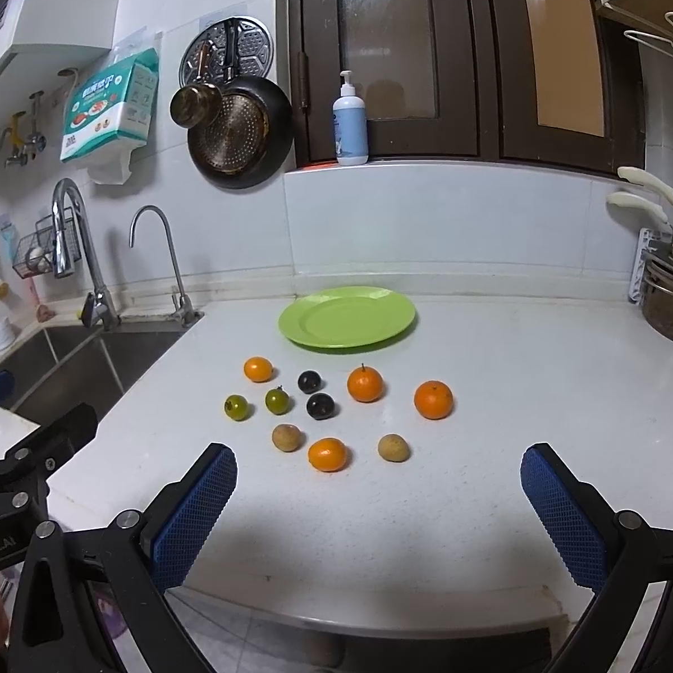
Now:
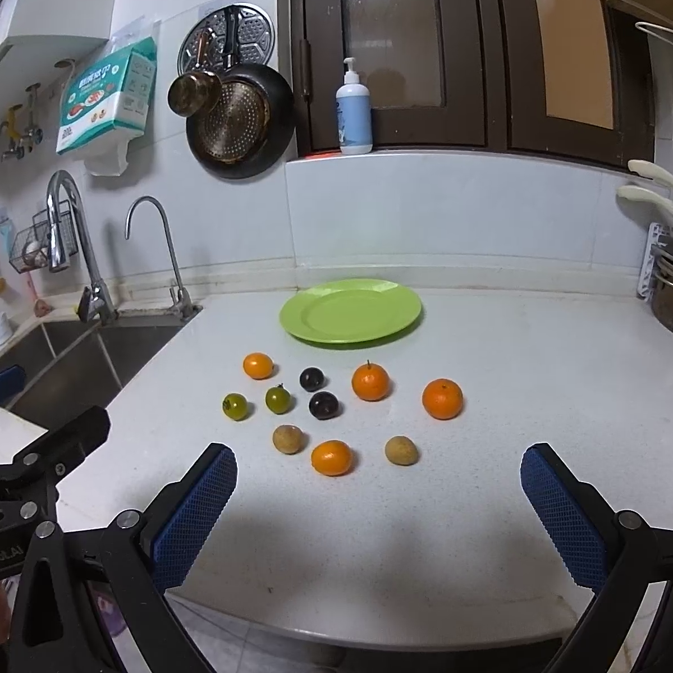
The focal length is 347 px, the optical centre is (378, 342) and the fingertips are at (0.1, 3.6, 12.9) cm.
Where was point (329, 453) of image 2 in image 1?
[325, 450]
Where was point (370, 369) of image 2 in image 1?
[364, 372]
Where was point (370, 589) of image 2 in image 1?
[363, 577]
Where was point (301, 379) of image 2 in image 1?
[299, 381]
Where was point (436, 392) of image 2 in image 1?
[427, 393]
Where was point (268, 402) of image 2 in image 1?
[267, 403]
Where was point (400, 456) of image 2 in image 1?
[392, 453]
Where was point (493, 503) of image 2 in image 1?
[480, 498]
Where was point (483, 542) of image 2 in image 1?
[470, 534]
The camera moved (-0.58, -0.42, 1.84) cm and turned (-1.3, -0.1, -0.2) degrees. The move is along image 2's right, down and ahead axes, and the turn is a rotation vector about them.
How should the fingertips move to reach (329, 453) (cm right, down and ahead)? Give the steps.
In image 1: (325, 450)
Lens distortion: small
Without the rotation = (325, 450) rotated by (1.3, 0.1, 0.2) degrees = (326, 441)
Shift in y = 441 - 453 = -12 px
Pixels from centre = 441 - 342 = 99 px
Depth = (focal length * move down - pixels from centre * move ahead) / shift = (347 * (-0.42) - 99 * 1.84) / (-12) = (-145.74 - 182.16) / (-12) = -327.9 / (-12) = 27.3 cm
Right of the camera: about -4.1 cm
Down from the camera: about 9.2 cm
From the fingertips = (right, down, depth) - fingertips = (-4.1, 9.2, 27.3) - (0.1, 3.6, 12.9) = (-4.2, 5.6, 14.4) cm
Between the fingers? no
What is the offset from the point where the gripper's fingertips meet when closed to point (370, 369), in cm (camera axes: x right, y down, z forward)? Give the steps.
In image 1: (364, 372)
Lens distortion: small
Without the rotation = (364, 372) rotated by (1.3, 0.1, 0.2) degrees = (365, 364)
Shift in x = 365 - 370 = -5 px, too small to triangulate
Depth by eye: about 36.3 cm
Right of the camera = (x - centre x) * depth / focal length = (370 - 378) * 36.3 / 347 = -0.8 cm
Down from the camera = (y - centre y) * depth / focal length = (369 - 342) * 36.3 / 347 = 2.8 cm
From the fingertips = (right, down, depth) - fingertips = (-0.8, 2.8, 36.3) - (0.1, 3.6, 12.9) = (-0.9, -0.8, 23.4) cm
Between the fingers? no
